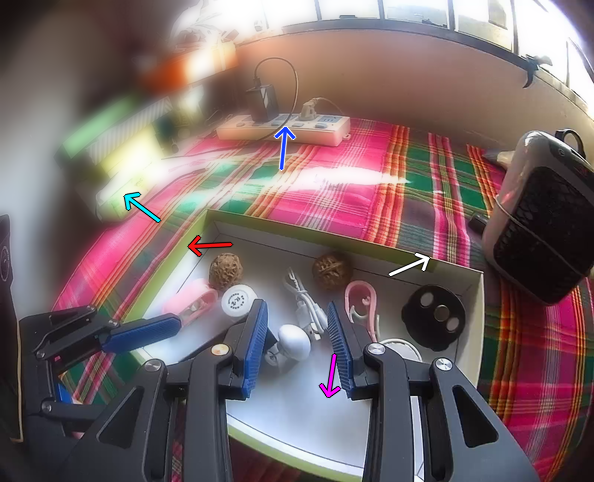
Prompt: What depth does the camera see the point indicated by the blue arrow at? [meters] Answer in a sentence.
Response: The camera is 0.333 m from the point indicated by the blue arrow.

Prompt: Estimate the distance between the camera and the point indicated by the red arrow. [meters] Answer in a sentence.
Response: The point indicated by the red arrow sits about 0.196 m away.

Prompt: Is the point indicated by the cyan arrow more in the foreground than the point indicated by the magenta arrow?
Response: No.

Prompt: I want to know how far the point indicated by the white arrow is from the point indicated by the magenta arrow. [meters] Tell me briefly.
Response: Approximately 0.112 m.

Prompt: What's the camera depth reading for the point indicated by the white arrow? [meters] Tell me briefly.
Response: Looks like 0.137 m.

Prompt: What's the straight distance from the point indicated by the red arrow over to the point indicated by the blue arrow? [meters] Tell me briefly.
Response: Close to 0.251 m.

